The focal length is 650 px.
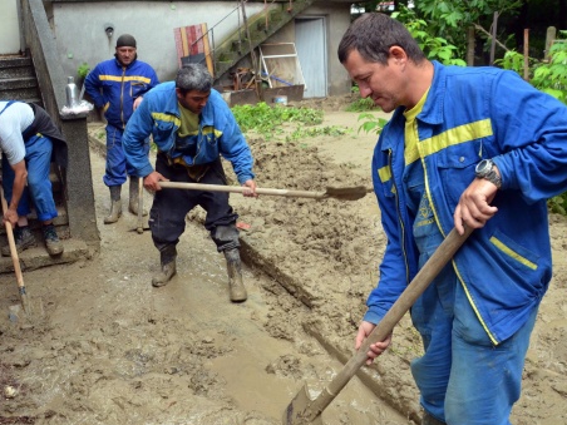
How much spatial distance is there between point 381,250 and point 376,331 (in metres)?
3.03

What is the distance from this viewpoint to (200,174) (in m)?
5.34

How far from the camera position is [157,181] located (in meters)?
5.11

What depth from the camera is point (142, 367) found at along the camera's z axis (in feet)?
14.0

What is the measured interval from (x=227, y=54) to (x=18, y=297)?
11.8 metres

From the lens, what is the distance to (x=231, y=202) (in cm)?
744

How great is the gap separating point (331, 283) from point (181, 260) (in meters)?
1.73

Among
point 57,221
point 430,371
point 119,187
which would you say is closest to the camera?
point 430,371

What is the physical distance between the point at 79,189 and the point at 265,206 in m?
2.04

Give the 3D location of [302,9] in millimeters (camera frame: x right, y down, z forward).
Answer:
(506, -5306, 17002)

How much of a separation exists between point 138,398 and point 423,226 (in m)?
2.29

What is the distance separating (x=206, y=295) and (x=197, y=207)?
6.97ft

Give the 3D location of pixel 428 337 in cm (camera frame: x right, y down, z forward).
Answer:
(57, 49, 256)

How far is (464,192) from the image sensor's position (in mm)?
2111

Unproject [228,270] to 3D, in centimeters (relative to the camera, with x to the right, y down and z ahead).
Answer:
(-45, 48, 539)

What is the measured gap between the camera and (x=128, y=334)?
4728 mm

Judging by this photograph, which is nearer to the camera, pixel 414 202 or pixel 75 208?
pixel 414 202

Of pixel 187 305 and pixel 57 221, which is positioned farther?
pixel 57 221

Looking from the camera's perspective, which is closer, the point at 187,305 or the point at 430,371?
the point at 430,371

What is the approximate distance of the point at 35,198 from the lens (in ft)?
18.8

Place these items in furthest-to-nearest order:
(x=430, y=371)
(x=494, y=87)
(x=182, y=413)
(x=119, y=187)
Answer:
1. (x=119, y=187)
2. (x=182, y=413)
3. (x=430, y=371)
4. (x=494, y=87)

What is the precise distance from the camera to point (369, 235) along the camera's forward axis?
19.1ft

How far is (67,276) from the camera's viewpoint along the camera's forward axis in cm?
582
